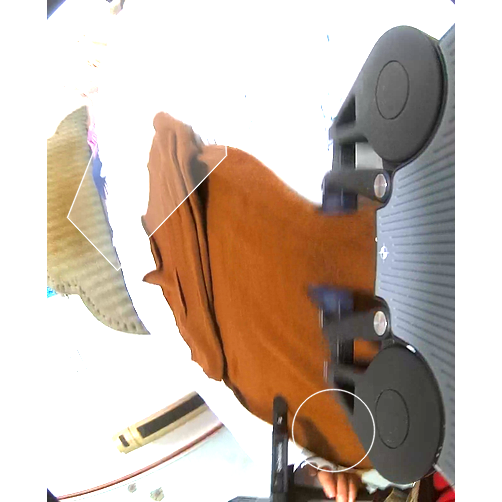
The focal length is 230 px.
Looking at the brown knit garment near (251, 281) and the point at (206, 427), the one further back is the point at (206, 427).
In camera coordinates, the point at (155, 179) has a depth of 34 cm.
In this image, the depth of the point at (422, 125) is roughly 4 cm.
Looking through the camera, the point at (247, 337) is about 27 cm away.
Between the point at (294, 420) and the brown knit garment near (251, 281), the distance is 21 cm.
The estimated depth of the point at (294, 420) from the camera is 26 cm.
